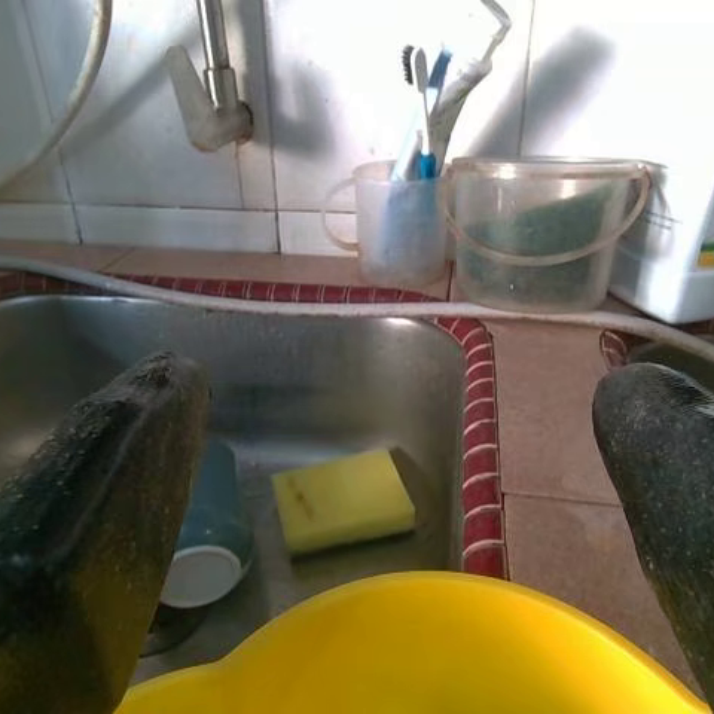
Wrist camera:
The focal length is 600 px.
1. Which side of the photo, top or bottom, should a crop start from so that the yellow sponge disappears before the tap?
bottom
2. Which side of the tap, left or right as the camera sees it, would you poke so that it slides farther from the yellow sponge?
right
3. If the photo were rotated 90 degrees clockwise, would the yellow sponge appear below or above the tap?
below
